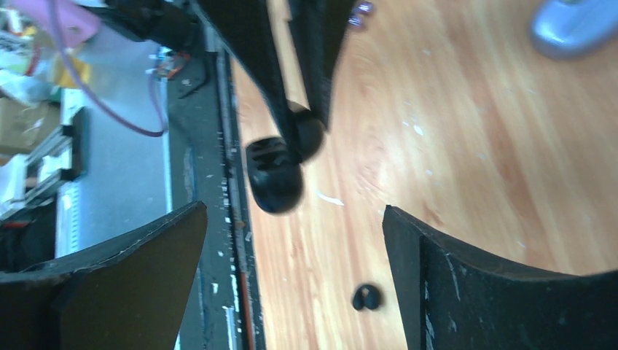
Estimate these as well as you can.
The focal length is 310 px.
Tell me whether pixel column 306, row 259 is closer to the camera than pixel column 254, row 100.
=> yes
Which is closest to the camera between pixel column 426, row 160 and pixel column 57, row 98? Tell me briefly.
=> Going with pixel column 426, row 160.
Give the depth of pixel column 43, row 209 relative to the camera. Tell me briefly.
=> About 84.8 cm from the camera.
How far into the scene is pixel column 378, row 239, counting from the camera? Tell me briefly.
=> About 27.9 cm from the camera.
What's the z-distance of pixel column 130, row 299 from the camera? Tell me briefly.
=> Roughly 8.5 cm from the viewpoint.
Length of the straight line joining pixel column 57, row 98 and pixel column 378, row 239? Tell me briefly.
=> Straight line: 338.4 cm.
